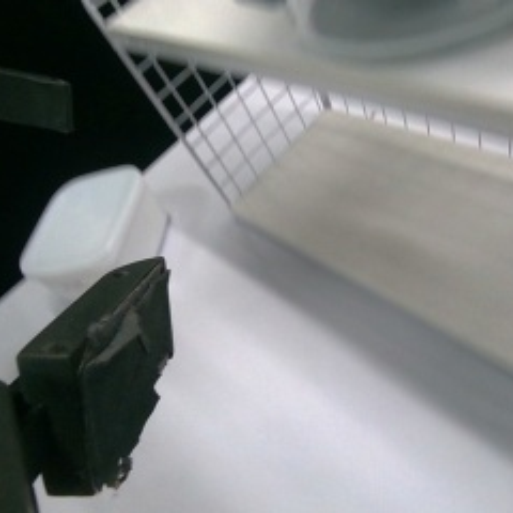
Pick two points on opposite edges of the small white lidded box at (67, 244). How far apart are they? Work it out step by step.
Physical span ≈ 13.4 cm
Edge pixels: (21, 271), (151, 196)
Apparent span = √((151 - 21)² + (271 - 196)²) = 150 px
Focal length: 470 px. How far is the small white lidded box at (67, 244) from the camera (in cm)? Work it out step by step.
Depth = focal length × physical span / apparent span = 470 × 13.4 / 150 = 42.0 cm
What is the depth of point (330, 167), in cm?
43.0
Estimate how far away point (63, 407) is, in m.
0.065
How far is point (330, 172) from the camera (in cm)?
42.6
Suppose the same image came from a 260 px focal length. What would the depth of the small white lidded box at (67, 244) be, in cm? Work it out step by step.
Depth = focal length × physical span / apparent span = 260 × 13.4 / 150 = 23.2 cm
